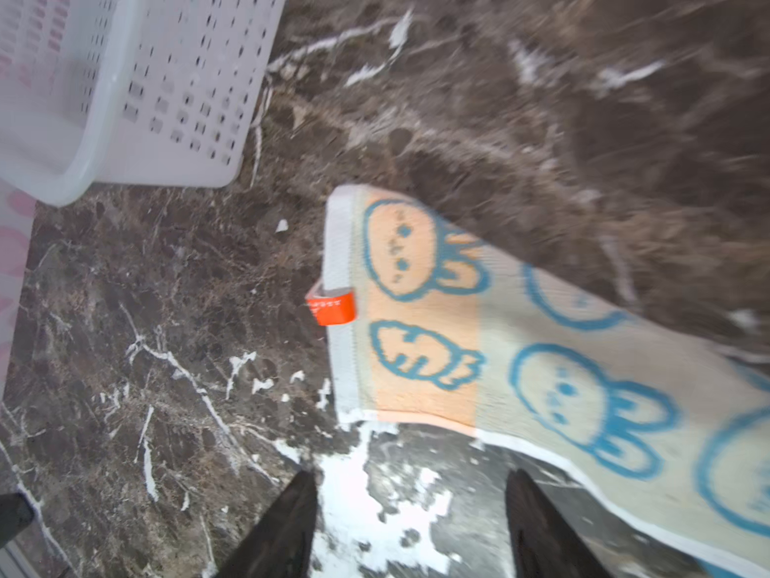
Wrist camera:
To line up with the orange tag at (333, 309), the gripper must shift left.
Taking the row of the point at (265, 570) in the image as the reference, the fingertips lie above it.
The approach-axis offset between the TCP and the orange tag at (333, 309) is 94 millimeters.
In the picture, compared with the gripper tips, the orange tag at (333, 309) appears higher.
